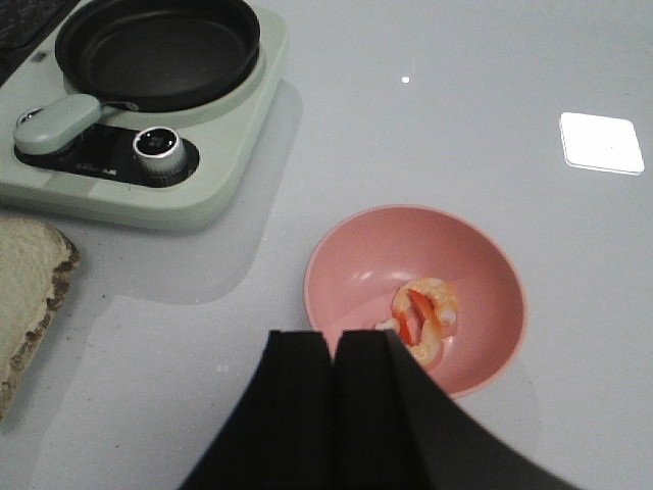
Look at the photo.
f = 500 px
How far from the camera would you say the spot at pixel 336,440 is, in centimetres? 8.1 centimetres
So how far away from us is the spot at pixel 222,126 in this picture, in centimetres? 38.7 centimetres
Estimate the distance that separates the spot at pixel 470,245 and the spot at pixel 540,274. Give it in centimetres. 7.9 centimetres
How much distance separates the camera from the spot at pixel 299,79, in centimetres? 51.0 centimetres
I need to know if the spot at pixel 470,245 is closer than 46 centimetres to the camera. Yes
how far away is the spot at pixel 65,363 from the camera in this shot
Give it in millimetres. 334 millimetres
